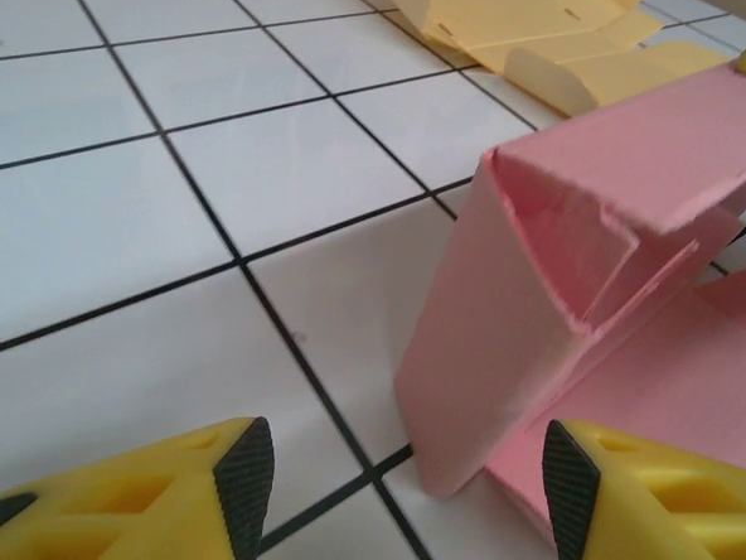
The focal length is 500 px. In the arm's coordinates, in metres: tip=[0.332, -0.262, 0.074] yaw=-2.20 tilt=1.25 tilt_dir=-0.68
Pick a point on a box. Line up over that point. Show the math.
Box: pixel (529, 333)
Going straight down, the gripper lands at: (370, 546)
Error right in the picture ~ 0.021 m
Error up in the picture ~ 0.015 m
Picture right, in the arm's axes = (cos(yaw), sin(yaw)) = (cos(-2.20), sin(-2.20)) = (-0.589, -0.808)
Picture up, in the arm's axes = (-sin(yaw), cos(yaw)) = (0.808, -0.589)
Move = error right * picture right + error up * picture up = 0.021 * (-0.589, -0.808) + 0.015 * (0.808, -0.589) = (0.000, -0.026) m
Goal = tip + move = (0.332, -0.262) + (0.000, -0.026) = (0.332, -0.288) m
Distance to move = sqrt(0.000**2 + (-0.026)**2) = 0.026 m
Already lined up (within 0.02 m)? 0.026 >= 0.02, so no
